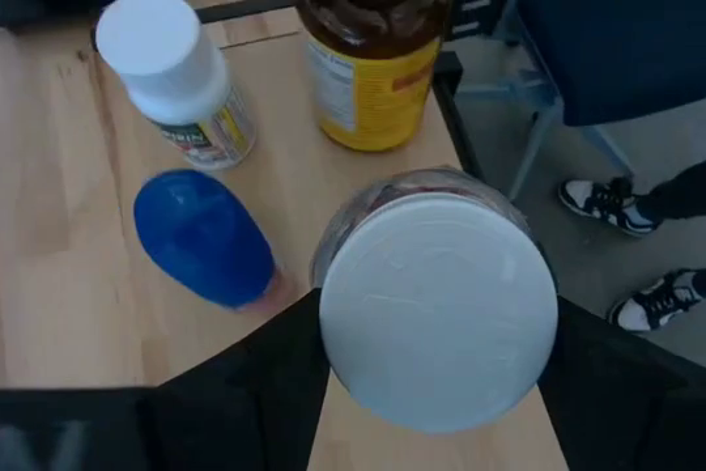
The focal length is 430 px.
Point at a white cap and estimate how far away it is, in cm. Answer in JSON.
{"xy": [334, 327], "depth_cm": 8.6}
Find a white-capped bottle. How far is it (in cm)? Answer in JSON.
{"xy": [438, 314], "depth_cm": 8.5}
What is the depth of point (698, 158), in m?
1.341
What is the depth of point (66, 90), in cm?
43.6
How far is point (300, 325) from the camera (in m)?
0.082
